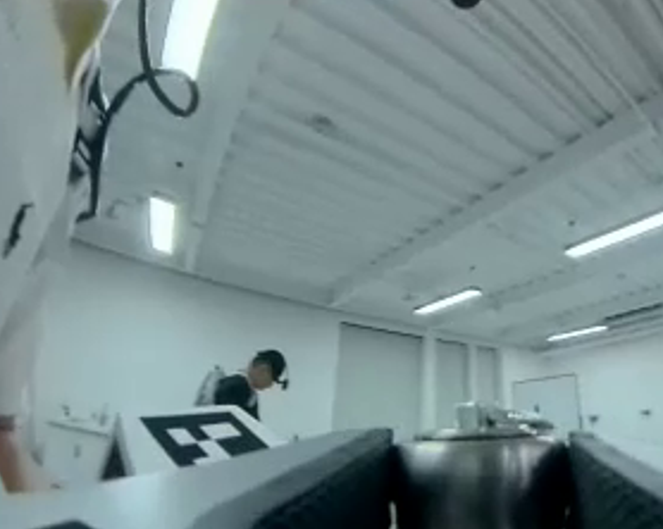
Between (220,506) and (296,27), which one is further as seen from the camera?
(296,27)

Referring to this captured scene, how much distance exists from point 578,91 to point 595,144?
413 mm

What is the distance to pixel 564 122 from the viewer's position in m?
1.852

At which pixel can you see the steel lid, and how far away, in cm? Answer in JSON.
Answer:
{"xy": [473, 501], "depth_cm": 8.2}

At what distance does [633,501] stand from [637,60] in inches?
89.19

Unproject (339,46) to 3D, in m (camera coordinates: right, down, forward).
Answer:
(-0.026, -1.176, 1.844)

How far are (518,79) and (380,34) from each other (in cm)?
81.3

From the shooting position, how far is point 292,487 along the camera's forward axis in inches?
2.89

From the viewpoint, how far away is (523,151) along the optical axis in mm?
2195

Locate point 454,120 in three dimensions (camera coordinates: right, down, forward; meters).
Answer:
(0.732, -0.936, 2.116)

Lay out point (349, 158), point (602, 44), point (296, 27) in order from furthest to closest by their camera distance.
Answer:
point (349, 158) > point (296, 27) > point (602, 44)

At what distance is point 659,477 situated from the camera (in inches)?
1.87

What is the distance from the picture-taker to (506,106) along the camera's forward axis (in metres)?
1.888

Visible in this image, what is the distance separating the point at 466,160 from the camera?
2.446 meters

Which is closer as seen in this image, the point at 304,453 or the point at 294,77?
the point at 304,453

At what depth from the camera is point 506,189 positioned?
250.7 cm

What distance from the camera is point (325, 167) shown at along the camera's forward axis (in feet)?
9.403

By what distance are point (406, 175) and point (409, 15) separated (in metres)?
1.332
